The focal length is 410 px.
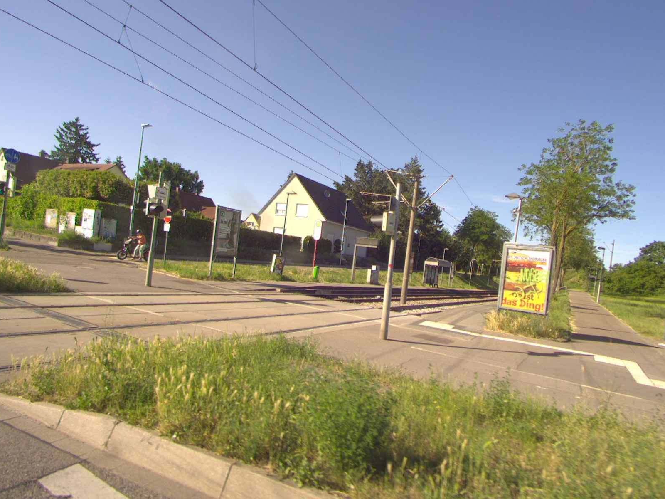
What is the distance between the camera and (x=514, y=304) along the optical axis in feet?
40.2

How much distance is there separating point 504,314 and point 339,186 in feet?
208

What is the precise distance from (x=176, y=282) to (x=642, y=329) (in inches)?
746

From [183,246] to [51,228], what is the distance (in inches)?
297

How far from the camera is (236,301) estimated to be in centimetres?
1265

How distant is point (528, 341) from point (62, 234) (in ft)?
77.0

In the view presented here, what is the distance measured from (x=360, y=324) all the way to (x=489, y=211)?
6429 cm

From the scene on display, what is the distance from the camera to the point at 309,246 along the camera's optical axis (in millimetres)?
42534

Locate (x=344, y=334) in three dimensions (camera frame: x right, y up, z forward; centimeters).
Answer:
(27, -180, 894)

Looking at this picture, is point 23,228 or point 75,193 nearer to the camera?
point 23,228

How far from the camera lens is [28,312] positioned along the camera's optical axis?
285 inches

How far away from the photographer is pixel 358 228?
2104 inches

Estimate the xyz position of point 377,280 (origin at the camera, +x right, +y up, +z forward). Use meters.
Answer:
(3.51, -2.34, 32.02)

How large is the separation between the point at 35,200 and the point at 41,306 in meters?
24.2

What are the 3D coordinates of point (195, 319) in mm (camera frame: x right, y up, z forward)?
(-2842, -1404, 8569)

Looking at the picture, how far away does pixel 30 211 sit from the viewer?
27592mm

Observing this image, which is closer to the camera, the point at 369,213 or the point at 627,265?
the point at 369,213

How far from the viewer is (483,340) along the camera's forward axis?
35.3ft

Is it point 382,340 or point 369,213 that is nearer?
point 382,340

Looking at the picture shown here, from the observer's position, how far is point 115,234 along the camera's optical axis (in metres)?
24.2

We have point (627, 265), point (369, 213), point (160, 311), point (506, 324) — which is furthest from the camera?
point (627, 265)

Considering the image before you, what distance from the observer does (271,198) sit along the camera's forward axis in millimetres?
50590

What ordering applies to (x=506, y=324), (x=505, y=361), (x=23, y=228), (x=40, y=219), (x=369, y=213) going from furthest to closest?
1. (x=369, y=213)
2. (x=40, y=219)
3. (x=23, y=228)
4. (x=506, y=324)
5. (x=505, y=361)
